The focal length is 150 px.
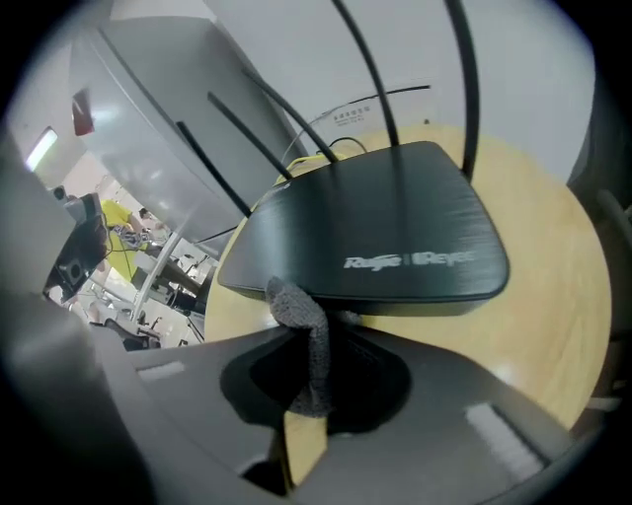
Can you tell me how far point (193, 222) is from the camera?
1.495ft

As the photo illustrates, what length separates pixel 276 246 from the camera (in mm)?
135

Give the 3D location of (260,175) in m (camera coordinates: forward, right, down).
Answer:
(0.469, -0.199, -0.263)

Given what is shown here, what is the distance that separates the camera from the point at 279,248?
0.130 m

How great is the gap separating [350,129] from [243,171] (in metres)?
0.341

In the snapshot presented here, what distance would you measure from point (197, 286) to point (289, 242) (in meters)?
1.843

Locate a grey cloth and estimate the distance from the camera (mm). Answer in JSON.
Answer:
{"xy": [318, 353], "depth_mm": 92}

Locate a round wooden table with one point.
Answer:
[554, 297]

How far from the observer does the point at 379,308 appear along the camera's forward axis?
0.079 m

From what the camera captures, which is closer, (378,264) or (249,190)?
(378,264)

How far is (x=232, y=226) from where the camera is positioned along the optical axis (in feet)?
1.389

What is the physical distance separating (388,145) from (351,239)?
0.265 metres

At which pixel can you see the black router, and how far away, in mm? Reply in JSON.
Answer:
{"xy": [380, 233], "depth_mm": 91}

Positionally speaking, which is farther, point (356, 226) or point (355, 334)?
point (356, 226)

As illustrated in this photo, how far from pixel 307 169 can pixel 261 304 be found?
0.315 m

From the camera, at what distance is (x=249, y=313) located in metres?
0.157

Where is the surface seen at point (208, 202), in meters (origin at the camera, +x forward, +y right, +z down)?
(0.345, -0.297, -0.131)

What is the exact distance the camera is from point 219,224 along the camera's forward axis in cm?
42.8

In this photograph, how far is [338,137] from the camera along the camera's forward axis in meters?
0.388

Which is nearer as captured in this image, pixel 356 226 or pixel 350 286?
pixel 350 286
